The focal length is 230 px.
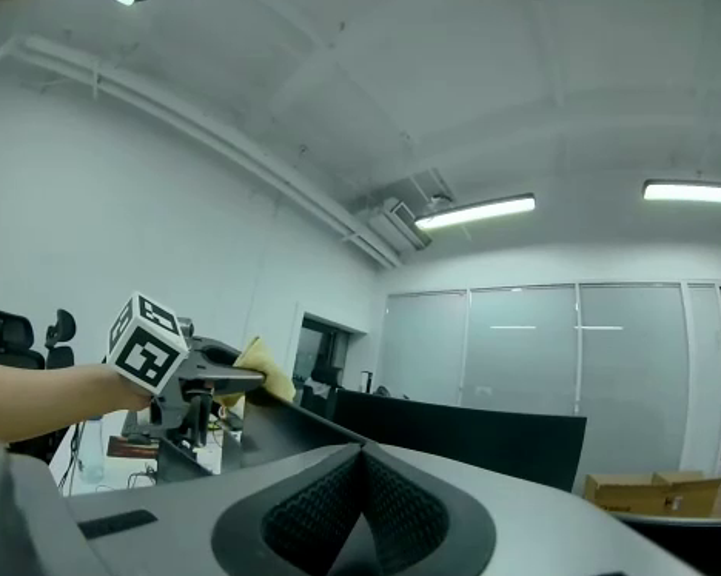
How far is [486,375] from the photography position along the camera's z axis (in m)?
2.150

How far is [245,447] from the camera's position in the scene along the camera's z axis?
11.38 inches

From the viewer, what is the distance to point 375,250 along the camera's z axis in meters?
3.138

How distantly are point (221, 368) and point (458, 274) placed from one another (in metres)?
2.923

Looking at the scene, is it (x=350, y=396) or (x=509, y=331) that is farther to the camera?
(x=509, y=331)

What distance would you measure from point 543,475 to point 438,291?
8.706 ft

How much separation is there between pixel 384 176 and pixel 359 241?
855 millimetres

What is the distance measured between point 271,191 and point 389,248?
1.648 metres

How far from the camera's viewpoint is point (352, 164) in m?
2.839

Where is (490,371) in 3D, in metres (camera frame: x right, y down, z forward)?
(1.382, 0.854, 2.134)

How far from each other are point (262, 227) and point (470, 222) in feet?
8.346

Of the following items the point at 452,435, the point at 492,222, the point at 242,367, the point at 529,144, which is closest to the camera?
the point at 242,367

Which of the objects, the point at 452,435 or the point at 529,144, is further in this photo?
the point at 529,144

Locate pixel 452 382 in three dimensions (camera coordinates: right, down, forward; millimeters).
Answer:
(1039, 1049, 2354)

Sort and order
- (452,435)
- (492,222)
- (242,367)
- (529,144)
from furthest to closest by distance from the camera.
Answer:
(492,222)
(529,144)
(452,435)
(242,367)

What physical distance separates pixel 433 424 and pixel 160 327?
0.526 m

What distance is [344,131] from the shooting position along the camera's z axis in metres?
2.394

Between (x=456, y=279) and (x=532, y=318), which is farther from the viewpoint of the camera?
(x=456, y=279)

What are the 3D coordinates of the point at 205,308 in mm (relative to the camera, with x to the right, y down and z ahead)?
(-1341, 141, 1817)

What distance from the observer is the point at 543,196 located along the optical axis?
2.375 m

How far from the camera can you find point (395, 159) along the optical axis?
2.616m

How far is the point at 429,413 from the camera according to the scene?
0.461 m

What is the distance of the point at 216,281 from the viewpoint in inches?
75.59
